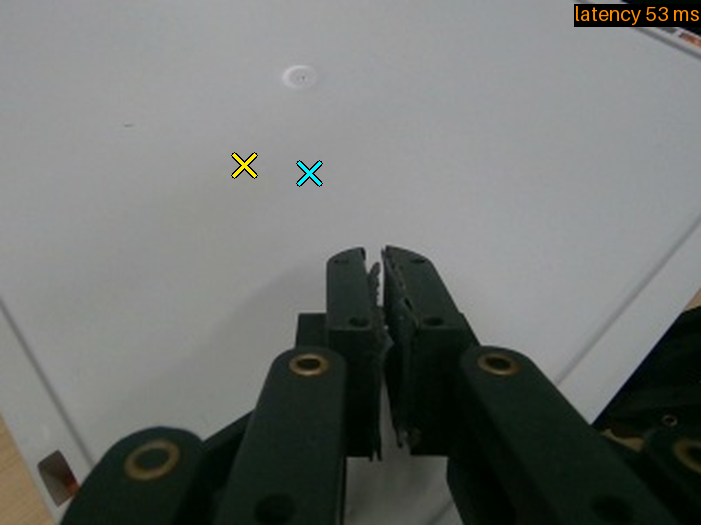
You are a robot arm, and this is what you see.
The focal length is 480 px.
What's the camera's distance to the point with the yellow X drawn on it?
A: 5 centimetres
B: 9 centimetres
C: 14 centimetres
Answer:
C
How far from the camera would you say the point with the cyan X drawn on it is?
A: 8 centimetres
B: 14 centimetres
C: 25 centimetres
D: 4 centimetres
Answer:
B
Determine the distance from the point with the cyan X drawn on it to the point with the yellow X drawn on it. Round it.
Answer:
2 centimetres.
